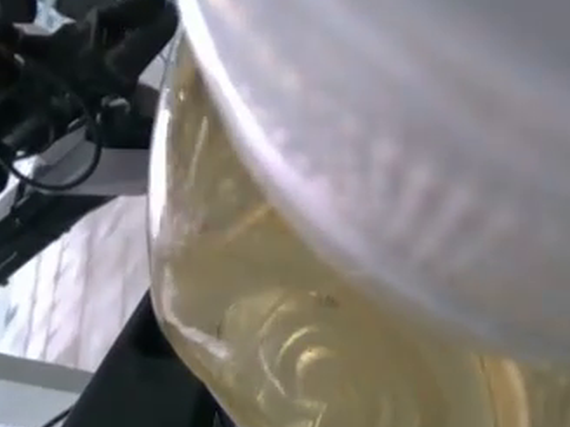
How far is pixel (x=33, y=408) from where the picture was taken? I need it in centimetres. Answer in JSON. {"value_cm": 196.6}
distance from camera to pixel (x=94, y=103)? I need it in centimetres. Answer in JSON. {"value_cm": 56.2}
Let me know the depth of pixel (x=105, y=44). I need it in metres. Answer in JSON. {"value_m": 0.554}
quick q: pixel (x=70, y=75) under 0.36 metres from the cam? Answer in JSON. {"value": false}
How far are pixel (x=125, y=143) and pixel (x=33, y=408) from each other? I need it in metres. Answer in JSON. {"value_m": 1.692}
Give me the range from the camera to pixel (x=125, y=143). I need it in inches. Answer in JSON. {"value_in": 23.0}
